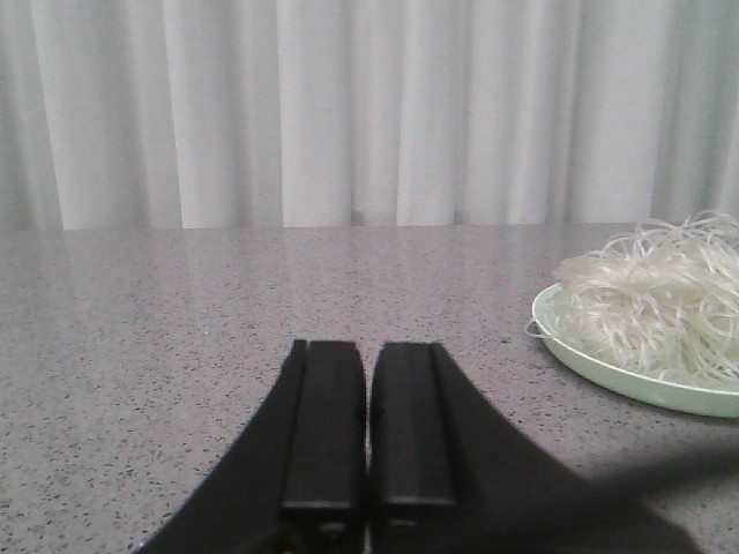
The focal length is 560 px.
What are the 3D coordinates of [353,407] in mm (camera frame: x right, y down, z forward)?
(-3, 25, 91)

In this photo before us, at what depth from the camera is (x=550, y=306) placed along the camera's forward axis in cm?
41.2

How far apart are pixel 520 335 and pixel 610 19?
0.47m

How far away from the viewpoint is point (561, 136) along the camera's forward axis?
725mm

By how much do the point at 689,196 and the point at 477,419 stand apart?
774mm

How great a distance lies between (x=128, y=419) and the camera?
1.020 ft

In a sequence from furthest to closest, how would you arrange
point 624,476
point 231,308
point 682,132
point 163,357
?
point 682,132 → point 231,308 → point 163,357 → point 624,476

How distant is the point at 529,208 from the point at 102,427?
22.11 inches

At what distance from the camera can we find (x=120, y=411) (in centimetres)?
31.9

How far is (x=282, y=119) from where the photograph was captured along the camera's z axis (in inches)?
26.93

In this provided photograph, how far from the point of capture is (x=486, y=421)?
0.275ft

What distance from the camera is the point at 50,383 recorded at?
0.35 metres

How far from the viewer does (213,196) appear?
0.72m

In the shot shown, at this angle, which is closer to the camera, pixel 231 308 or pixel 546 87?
pixel 231 308

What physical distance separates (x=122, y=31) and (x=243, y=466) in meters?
0.73

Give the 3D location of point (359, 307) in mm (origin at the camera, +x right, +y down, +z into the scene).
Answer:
(-9, 46, 463)

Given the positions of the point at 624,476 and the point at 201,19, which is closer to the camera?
the point at 624,476

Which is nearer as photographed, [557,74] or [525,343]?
[525,343]

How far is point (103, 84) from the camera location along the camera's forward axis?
694 mm

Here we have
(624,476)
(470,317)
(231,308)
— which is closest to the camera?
(624,476)

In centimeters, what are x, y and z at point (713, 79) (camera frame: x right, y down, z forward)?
(41.9, -21.1, 69.9)

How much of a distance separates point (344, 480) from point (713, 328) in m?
0.30

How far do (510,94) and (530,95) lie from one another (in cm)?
2.6
